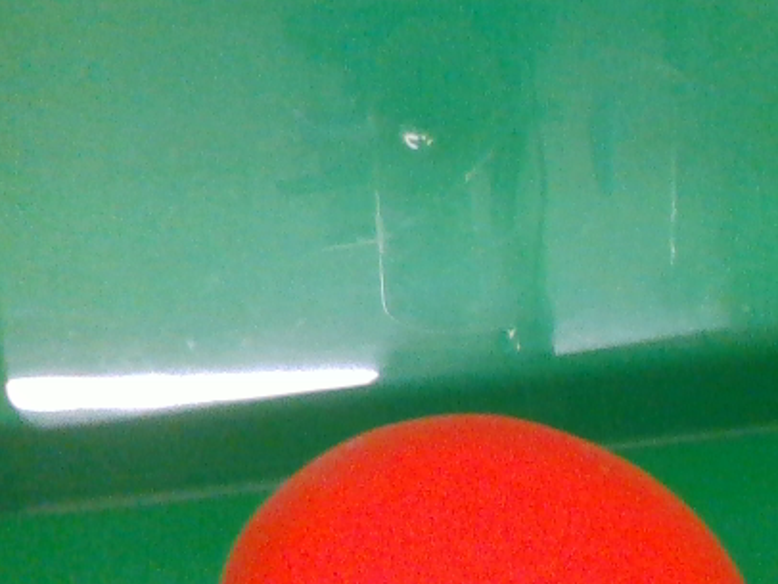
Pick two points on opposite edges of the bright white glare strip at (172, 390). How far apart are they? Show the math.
Real size ≈ 11.2 cm
Endpoints: (6, 396), (362, 385)
Size in the image = √((362 - 6)² + (396 - 385)²) = 356 px
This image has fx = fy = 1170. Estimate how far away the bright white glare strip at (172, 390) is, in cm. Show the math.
Depth = focal length · real size / size in the image = 1170 · 11.2 / 356 = 36.8 cm
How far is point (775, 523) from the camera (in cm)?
36.0
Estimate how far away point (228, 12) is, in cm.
34.1
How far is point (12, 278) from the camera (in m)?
0.362
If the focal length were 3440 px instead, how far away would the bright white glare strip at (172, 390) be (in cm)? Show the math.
Depth = focal length · real size / size in the image = 3440 · 11.2 / 356 = 108.2 cm
